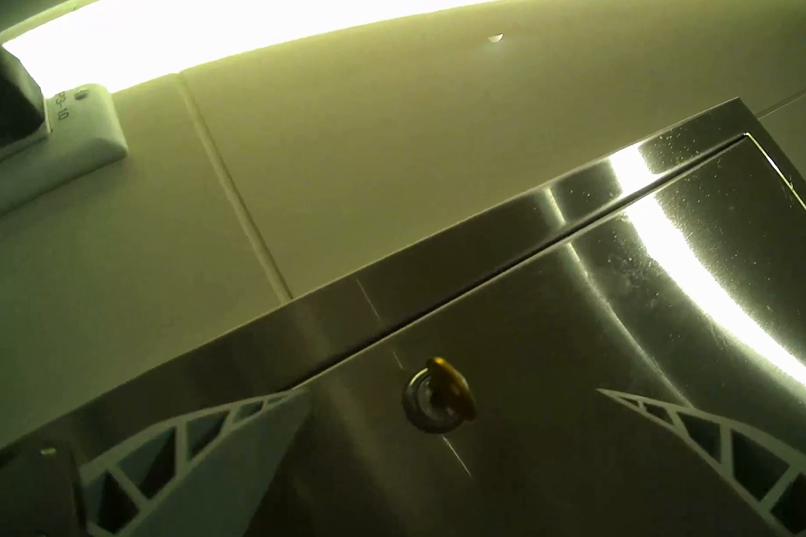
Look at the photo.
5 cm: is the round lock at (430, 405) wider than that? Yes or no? no
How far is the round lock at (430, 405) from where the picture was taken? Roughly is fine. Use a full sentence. From where the picture was taken, the round lock at (430, 405) is about 5 in away.
